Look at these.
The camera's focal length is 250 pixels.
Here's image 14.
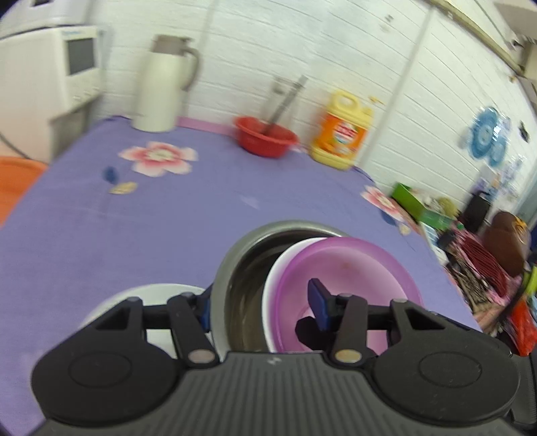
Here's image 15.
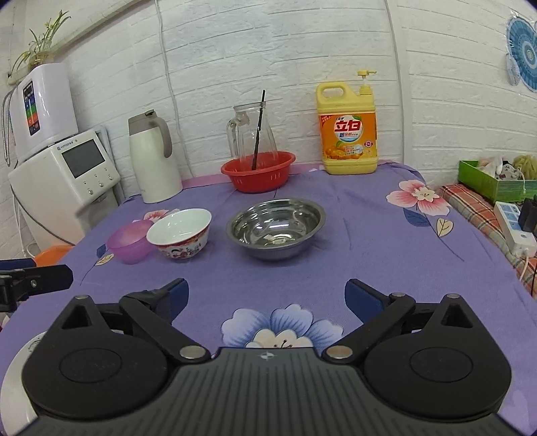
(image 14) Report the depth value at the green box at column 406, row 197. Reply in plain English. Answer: The scene depth at the green box at column 406, row 197 is 93.8 cm.
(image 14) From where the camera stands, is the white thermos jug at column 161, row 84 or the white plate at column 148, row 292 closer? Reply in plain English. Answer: For the white thermos jug at column 161, row 84 versus the white plate at column 148, row 292, closer to the camera is the white plate.
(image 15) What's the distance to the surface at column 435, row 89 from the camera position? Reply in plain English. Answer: By my estimate, the surface at column 435, row 89 is 54.1 cm from the camera.
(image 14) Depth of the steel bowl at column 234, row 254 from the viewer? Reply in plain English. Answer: The distance from the camera to the steel bowl at column 234, row 254 comes out to 14.0 cm.
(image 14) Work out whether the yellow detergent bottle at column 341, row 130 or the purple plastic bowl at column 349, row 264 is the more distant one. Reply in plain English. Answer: For the yellow detergent bottle at column 341, row 130 versus the purple plastic bowl at column 349, row 264, the deeper object is the yellow detergent bottle.
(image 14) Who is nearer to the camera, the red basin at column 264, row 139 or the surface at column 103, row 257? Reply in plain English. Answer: Of the red basin at column 264, row 139 and the surface at column 103, row 257, the one in front from the camera's view is the surface at column 103, row 257.
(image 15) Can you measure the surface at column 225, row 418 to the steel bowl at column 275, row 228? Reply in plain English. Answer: The Euclidean distance from the surface at column 225, row 418 to the steel bowl at column 275, row 228 measures 35.9 cm.
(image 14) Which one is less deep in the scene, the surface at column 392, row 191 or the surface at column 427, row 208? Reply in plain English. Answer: In the comparison between the surface at column 392, row 191 and the surface at column 427, row 208, the closer to the camera is the surface at column 427, row 208.
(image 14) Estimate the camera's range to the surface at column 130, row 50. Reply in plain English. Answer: Seen from the camera, the surface at column 130, row 50 lies at a depth of 49.1 cm.
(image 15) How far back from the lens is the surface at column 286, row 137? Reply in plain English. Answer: The camera is separated from the surface at column 286, row 137 by 67.5 cm.
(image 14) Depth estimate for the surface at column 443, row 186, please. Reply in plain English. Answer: The distance from the camera to the surface at column 443, row 186 comes out to 107.1 cm.
